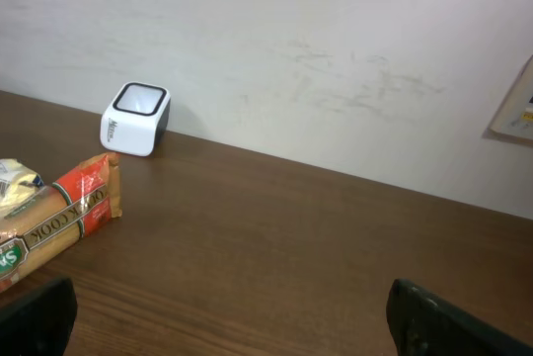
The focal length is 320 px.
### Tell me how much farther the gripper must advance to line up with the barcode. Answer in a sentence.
Only counting the approach direction, the barcode is forward of the fingertip plane by 214 mm.

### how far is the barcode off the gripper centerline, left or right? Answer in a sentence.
Seen from the wrist camera, the barcode is offset from the fingertips by 232 mm left.

